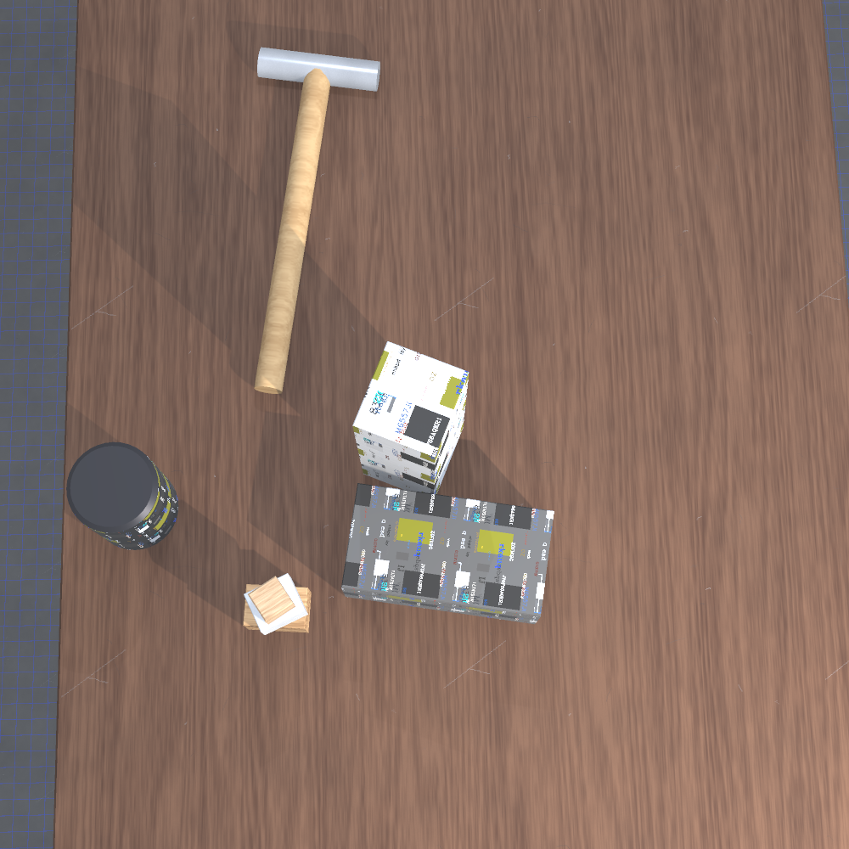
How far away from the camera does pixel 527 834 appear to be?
1272 mm

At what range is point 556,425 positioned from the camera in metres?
1.347

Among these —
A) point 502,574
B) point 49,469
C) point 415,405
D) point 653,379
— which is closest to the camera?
point 415,405

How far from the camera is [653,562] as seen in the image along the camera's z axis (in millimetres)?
1321

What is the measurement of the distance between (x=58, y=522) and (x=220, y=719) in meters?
0.972

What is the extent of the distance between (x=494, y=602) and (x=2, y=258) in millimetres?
1303

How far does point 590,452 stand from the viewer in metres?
1.342

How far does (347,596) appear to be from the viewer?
1.308 meters

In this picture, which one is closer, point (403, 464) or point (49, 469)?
point (403, 464)

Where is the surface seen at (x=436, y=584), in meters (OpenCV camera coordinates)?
(0.010, 0.130, 1.246)

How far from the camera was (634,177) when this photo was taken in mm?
1397

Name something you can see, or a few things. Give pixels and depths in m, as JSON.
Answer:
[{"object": "box", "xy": [447, 553], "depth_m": 1.251}, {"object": "can", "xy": [122, 496], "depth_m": 1.223}]

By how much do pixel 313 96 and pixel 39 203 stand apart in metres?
1.028

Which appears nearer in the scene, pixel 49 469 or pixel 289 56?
pixel 289 56

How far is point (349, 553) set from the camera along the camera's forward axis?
1252 millimetres

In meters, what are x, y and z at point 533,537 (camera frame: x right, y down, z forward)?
(0.090, 0.093, 1.254)

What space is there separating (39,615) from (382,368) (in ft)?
3.854

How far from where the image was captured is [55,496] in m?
2.200
